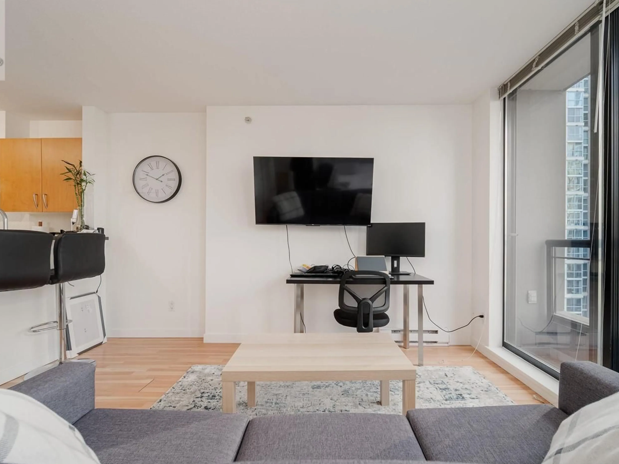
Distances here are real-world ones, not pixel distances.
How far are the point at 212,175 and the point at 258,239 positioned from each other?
2.73 ft

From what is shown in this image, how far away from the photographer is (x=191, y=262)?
399 cm

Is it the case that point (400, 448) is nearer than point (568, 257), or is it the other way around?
point (400, 448)

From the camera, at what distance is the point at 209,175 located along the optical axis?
3.83 metres

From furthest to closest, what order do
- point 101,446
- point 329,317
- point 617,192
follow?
point 329,317, point 617,192, point 101,446

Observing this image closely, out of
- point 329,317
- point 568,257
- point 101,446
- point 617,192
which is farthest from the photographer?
point 329,317

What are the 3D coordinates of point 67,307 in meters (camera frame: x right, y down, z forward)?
(-2.20, 0.69, 3.30)

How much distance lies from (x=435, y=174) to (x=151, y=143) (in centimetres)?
309

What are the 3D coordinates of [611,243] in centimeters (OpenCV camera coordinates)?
(170, 7, 204)

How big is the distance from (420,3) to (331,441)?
2281 mm

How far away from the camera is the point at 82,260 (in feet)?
8.99

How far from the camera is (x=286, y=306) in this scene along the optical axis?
3.82m

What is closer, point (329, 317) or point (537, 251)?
point (537, 251)

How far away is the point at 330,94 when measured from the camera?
3.49 m

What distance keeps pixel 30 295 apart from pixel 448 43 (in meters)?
3.63

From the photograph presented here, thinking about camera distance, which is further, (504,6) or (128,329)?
(128,329)

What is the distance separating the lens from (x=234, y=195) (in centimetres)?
385

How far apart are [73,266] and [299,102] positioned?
249 centimetres

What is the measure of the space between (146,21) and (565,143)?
2.88 metres

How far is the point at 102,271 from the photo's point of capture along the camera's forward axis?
3.06m

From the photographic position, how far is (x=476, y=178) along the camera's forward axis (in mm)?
3661

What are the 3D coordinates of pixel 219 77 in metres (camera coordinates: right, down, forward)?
(-0.77, -1.33, 3.15)

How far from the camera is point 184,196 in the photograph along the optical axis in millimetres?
4015
